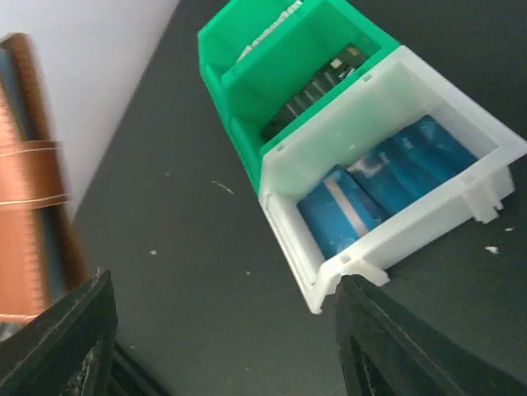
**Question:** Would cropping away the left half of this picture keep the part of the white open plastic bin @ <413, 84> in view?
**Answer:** yes

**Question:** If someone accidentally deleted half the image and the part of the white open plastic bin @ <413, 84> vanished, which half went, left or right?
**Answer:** right

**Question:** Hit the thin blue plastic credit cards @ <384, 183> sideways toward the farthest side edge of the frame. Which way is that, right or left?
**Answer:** left

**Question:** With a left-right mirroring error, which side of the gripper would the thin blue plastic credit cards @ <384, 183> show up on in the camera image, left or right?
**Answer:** left

